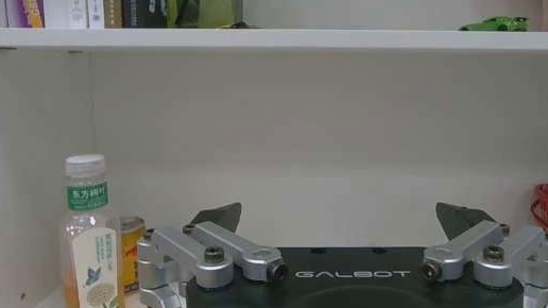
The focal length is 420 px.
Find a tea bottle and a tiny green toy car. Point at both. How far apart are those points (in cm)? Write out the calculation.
Tea bottle: at (92, 247), depth ≈ 46.5 cm
Tiny green toy car: at (493, 23), depth ≈ 50.8 cm
Difference in the image plane ≈ 53.2 cm
Depth difference = 50.8 − 46.5 = 4.3 cm
Straight-line distance = √(difference in the image plane² + depth difference²) = √(53.2² + 4.3²) = 53.4 cm
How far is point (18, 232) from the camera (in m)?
0.506
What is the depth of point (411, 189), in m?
0.701
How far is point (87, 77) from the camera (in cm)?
65.7
